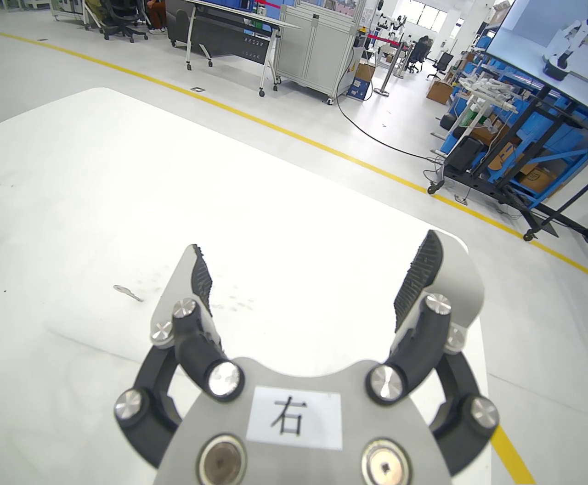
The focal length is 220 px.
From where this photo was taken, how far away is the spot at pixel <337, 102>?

Roughly 3.05 m

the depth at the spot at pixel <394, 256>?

Roughly 0.38 m

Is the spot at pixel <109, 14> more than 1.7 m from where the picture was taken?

Yep

